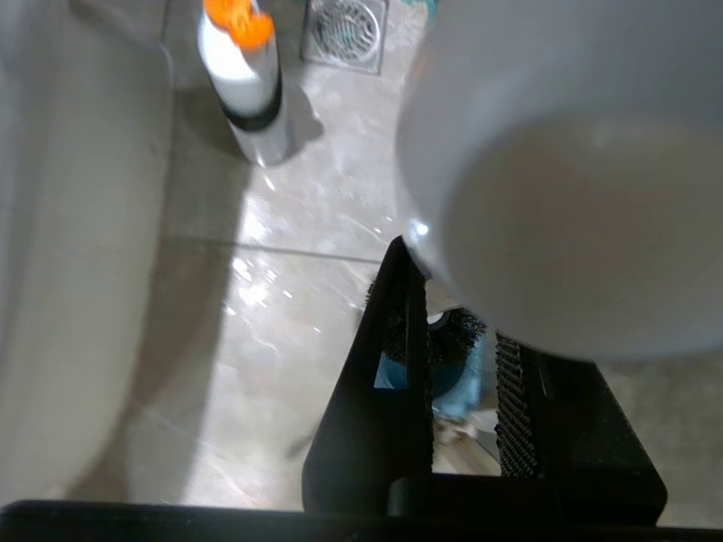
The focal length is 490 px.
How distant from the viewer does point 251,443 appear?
584 millimetres

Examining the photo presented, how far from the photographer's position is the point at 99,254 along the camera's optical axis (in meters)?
0.46

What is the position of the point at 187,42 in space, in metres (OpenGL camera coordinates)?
(-0.206, 0.273, -0.602)

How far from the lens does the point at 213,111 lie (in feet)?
1.98

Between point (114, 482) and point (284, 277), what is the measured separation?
0.972 feet

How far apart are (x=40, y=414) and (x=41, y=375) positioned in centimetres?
4.0

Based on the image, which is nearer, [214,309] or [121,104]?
[121,104]

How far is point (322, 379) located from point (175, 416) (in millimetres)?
172

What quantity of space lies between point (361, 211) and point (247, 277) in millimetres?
157

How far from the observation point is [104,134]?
44.3 centimetres

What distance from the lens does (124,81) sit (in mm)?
483

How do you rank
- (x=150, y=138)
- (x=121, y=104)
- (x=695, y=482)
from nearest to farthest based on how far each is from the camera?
(x=121, y=104) → (x=150, y=138) → (x=695, y=482)

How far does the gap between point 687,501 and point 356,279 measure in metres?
0.54

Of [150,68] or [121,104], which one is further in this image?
[150,68]

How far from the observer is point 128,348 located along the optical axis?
561mm

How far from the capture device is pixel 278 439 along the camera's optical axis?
582mm

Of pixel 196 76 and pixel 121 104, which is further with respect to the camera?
pixel 196 76

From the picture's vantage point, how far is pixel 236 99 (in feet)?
1.36

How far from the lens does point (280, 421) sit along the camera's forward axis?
1.918ft

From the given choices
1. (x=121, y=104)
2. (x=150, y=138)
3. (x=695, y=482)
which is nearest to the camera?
(x=121, y=104)

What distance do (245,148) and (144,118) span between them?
0.10 m

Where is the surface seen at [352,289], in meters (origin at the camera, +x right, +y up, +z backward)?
(-0.011, -0.022, -0.597)

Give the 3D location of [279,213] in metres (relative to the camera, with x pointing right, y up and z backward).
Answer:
(-0.099, 0.070, -0.603)
